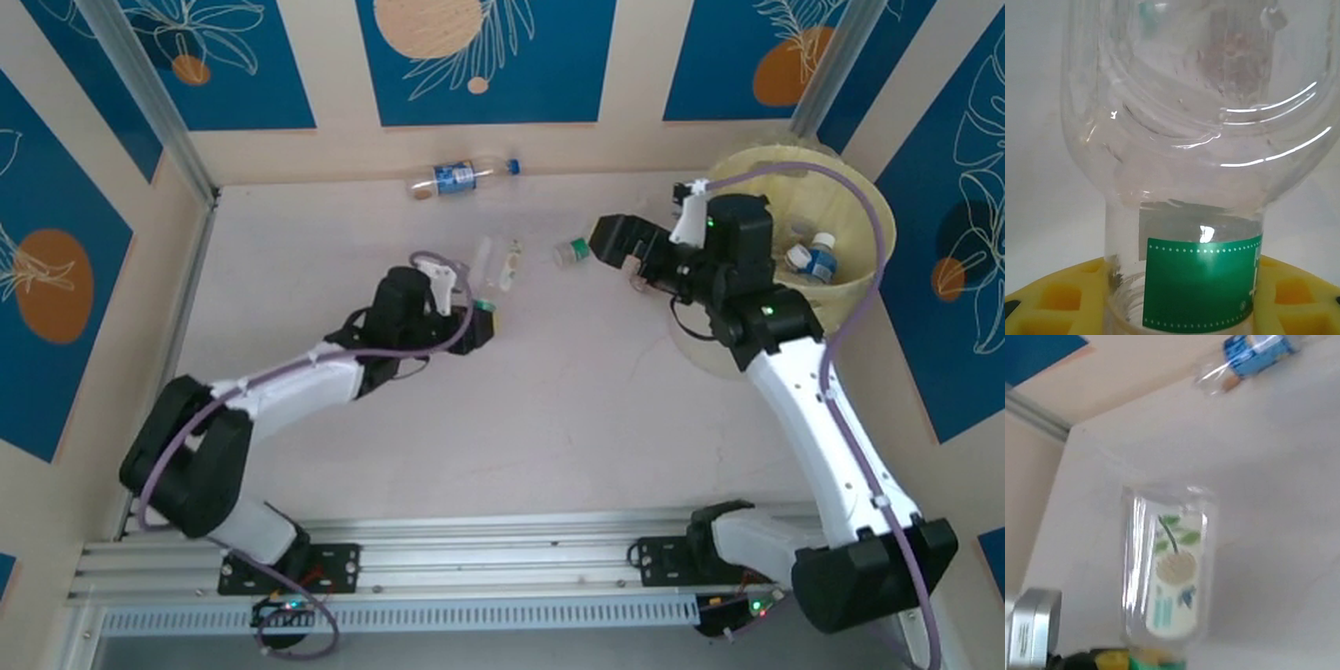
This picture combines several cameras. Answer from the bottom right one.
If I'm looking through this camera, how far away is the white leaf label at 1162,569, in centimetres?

Approximately 27.4 cm.

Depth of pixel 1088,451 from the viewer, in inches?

Approximately 33.3 in.

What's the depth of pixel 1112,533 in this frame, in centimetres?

Approximately 69.2 cm.

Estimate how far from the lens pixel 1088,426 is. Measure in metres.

Approximately 0.890 m.

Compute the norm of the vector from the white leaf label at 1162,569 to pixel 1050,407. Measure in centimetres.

Approximately 71.7 cm.

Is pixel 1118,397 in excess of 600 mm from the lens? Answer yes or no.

Yes.

